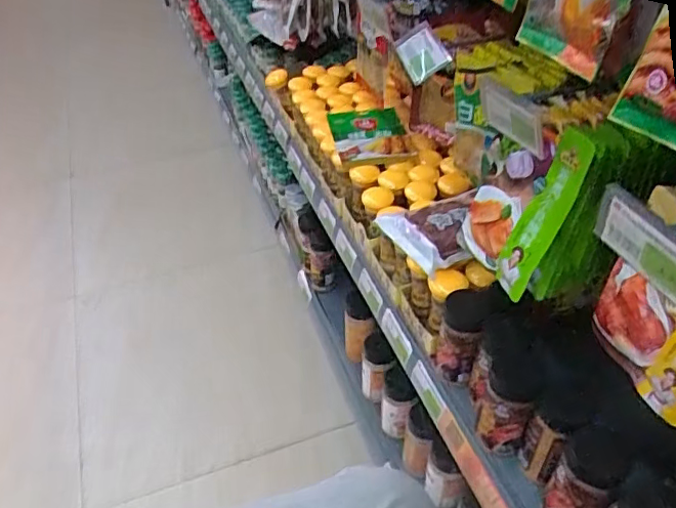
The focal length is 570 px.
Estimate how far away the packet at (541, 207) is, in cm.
57.2
